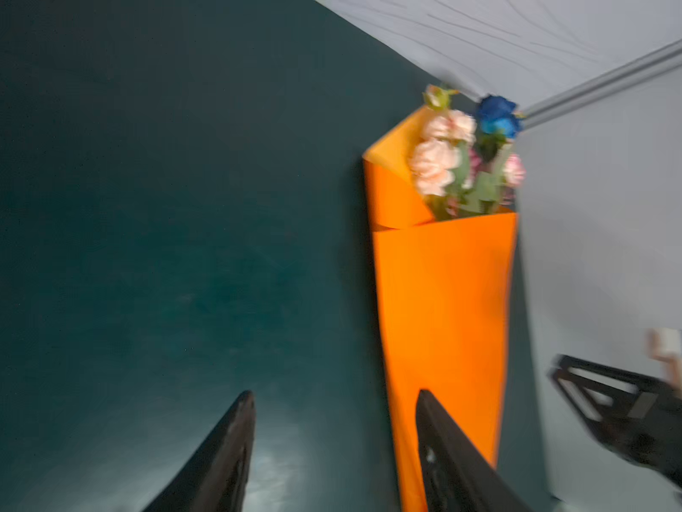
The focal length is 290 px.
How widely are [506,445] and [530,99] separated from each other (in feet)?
1.901

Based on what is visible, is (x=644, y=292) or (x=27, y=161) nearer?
(x=27, y=161)

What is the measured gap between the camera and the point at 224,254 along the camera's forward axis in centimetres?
23.1

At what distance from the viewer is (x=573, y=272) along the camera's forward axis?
1.801ft

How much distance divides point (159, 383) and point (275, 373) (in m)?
0.087

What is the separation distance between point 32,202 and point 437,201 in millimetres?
386

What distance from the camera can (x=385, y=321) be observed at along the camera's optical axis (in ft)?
1.008

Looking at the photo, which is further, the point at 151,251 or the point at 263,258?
the point at 263,258

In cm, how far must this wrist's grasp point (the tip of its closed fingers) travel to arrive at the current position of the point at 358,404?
22.7

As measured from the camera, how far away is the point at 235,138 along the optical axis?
245 millimetres

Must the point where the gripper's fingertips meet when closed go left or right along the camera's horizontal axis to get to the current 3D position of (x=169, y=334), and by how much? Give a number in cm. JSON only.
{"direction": "left", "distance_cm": 12.0}

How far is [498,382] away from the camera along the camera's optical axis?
0.420 m

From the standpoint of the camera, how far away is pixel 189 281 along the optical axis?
21.4 centimetres

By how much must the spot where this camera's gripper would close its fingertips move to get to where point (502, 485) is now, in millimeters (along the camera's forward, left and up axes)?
(-33, -37, 4)

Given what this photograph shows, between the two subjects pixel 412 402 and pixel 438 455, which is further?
pixel 412 402

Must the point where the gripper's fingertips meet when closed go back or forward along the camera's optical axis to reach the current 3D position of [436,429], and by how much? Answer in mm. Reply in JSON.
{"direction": "back", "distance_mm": 17}

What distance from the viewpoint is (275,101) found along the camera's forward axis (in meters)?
0.272

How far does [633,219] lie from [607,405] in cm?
34.3

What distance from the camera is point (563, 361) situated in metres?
0.353

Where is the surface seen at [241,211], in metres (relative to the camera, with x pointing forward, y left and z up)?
(0.243, 0.086, 0.036)

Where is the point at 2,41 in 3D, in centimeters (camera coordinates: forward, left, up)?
(16.4, 20.5, 12.1)

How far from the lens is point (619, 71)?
0.479 meters

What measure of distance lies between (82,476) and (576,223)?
72.5 cm

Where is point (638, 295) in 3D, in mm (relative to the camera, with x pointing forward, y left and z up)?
(486, -488, -60)

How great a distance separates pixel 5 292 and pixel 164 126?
0.136m

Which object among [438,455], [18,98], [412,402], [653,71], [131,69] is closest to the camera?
[438,455]

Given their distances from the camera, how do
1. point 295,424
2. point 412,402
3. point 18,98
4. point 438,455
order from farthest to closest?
point 412,402, point 295,424, point 18,98, point 438,455
